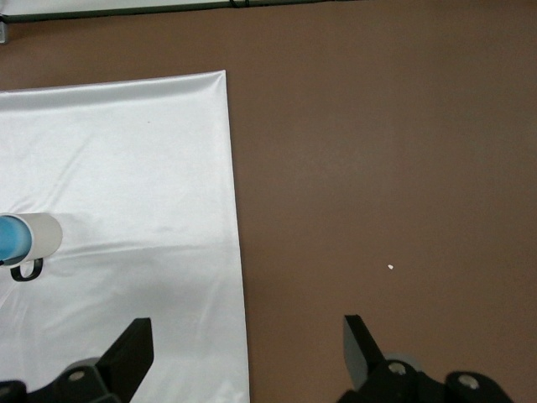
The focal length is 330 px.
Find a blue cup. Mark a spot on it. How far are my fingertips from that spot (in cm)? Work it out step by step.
Where the fingertips would meet: at (249, 321), depth ≈ 16.4 cm
Blue cup: at (15, 237), depth ≈ 53.6 cm
Ahead = object depth - fingertip depth = 53.6 - 16.4 = 37.2 cm
Right of the fingertips ≈ -41.5 cm
Down from the fingertips ≈ -0.3 cm
Straight-line distance = √(ahead² + right² + down²) = √(37.2² + (-41.5)² + (-0.3)²) = 55.7 cm
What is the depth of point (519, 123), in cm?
62.6
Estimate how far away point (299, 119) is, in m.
0.63
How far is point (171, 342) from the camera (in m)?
0.64
